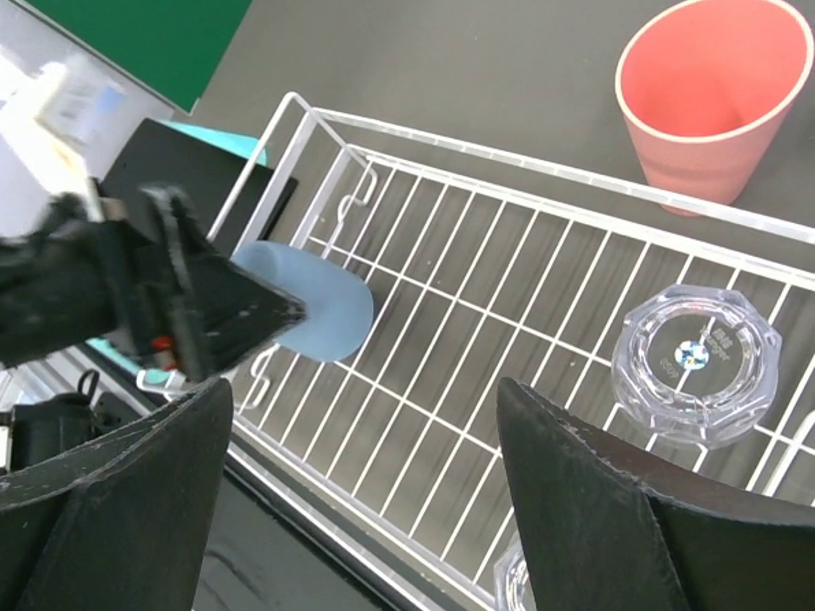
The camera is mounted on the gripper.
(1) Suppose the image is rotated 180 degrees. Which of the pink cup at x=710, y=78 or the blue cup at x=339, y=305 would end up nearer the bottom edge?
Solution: the pink cup
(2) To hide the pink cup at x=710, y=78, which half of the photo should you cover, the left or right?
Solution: right
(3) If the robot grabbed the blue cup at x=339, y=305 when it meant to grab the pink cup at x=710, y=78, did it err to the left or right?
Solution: left
